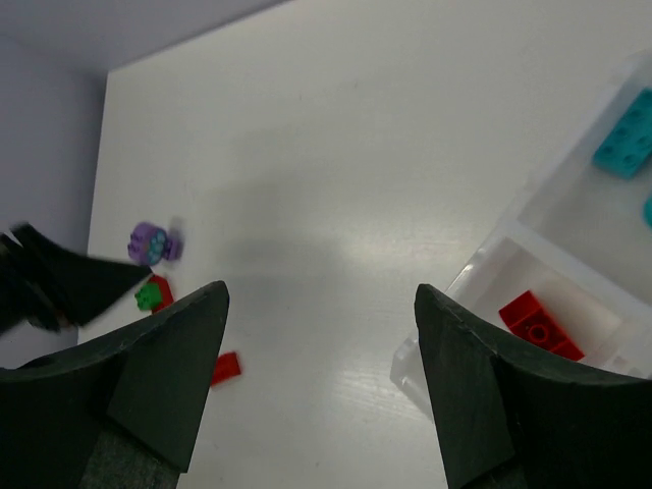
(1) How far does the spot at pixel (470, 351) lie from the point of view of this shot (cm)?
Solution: 8.8 centimeters
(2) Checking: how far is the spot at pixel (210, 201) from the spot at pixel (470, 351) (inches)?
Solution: 21.4 inches
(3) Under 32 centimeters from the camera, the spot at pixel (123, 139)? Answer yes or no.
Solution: no
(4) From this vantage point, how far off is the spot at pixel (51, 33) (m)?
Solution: 0.678 meters
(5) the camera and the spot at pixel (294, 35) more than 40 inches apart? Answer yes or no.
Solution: no
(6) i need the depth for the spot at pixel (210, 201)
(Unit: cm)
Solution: 58.2 centimeters
